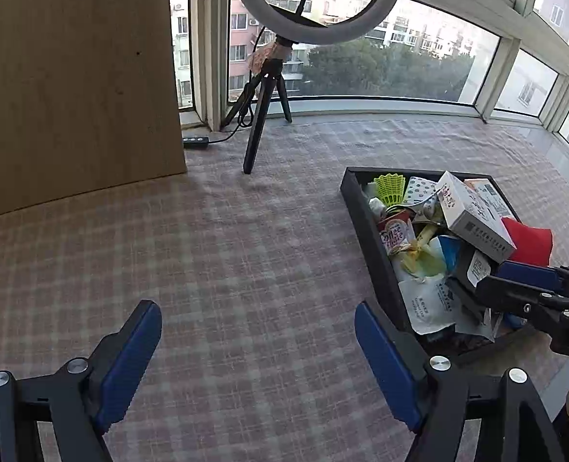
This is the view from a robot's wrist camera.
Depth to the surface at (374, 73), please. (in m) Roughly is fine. It's 0.63 m away.
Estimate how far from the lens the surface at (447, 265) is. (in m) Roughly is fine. Maybe 0.33 m.
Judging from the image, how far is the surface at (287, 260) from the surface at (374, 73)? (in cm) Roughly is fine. Approximately 53 cm.
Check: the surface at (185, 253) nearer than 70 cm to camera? yep
